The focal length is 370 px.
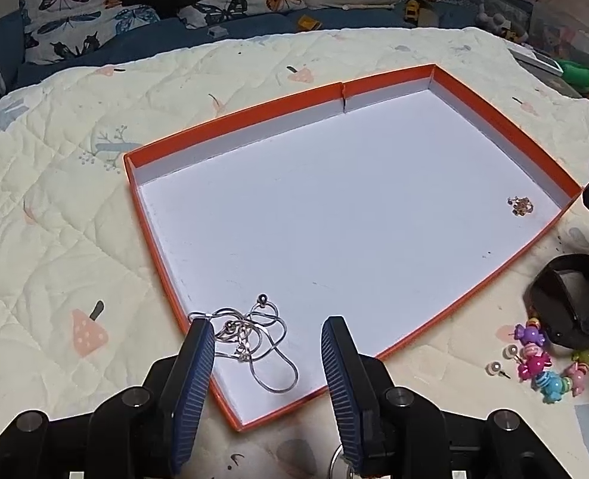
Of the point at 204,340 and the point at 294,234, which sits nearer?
the point at 204,340

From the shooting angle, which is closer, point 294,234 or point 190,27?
point 294,234

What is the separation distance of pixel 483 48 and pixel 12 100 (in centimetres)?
61.7

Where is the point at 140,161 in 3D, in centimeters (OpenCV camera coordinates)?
(-10.5, -5.4, 23.2)

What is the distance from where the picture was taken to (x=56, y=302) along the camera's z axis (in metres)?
0.185

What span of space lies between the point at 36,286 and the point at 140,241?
7.6cm

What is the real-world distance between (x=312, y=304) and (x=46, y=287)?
16.3cm

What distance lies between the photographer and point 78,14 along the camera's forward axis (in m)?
1.073

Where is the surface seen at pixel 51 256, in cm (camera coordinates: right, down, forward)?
(-15.8, 1.2, 20.1)

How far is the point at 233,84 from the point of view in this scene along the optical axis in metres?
0.323

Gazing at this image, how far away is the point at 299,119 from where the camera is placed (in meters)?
0.281

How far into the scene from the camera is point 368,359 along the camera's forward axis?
3.76 inches

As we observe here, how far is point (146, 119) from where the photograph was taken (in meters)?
0.285

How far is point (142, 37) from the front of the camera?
1.115 meters

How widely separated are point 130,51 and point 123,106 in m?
1.012

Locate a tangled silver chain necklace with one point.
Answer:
[257, 342]

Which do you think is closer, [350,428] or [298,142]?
[350,428]

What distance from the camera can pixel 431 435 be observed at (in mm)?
65

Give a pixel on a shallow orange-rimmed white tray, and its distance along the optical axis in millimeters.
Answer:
(386, 82), 301 millimeters
